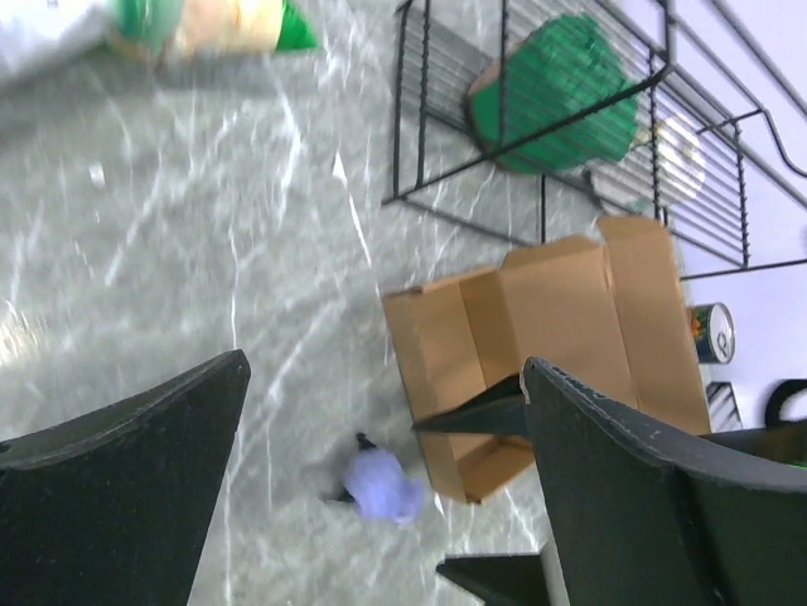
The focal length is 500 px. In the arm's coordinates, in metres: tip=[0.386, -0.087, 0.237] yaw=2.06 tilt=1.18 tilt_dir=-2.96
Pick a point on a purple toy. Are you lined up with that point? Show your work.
Purple toy: pixel (376, 485)
Going straight down, the gripper lands at: (194, 384)
Gap right in the image ~ 0.110 m
Gap up in the image ~ -0.064 m
Image right, in the arm's axes = (cos(yaw), sin(yaw)) = (cos(2.06), sin(2.06)) = (-0.470, 0.883)
Image up, in the arm's axes = (-sin(yaw), cos(yaw)) = (-0.883, -0.470)
Move = gap right * image right + gap up * image up = 0.110 * (-0.470, 0.883) + (-0.064) * (-0.883, -0.470) = (0.005, 0.127) m
New position = tip + move = (0.386, -0.087) + (0.005, 0.127) = (0.391, 0.040) m
Length of the move = sqrt(0.005**2 + 0.127**2) = 0.127 m
Lined up (within 0.02 m)? 0.127 >= 0.02, so no
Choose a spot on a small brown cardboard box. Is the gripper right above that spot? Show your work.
Small brown cardboard box: pixel (581, 303)
Going straight down, the gripper lands at: (194, 384)
Gap right in the image ~ 0.282 m
Gap up in the image ~ 0.075 m
Image right, in the arm's axes = (cos(yaw), sin(yaw)) = (cos(2.06), sin(2.06)) = (-0.470, 0.883)
Image up, in the arm's axes = (-sin(yaw), cos(yaw)) = (-0.883, -0.470)
Move = gap right * image right + gap up * image up = 0.282 * (-0.470, 0.883) + 0.075 * (-0.883, -0.470) = (-0.199, 0.214) m
New position = tip + move = (0.386, -0.087) + (-0.199, 0.214) = (0.187, 0.127) m
Length of the move = sqrt((-0.199)**2 + 0.214**2) = 0.292 m
Lined up (within 0.02 m)? 0.292 >= 0.02, so no
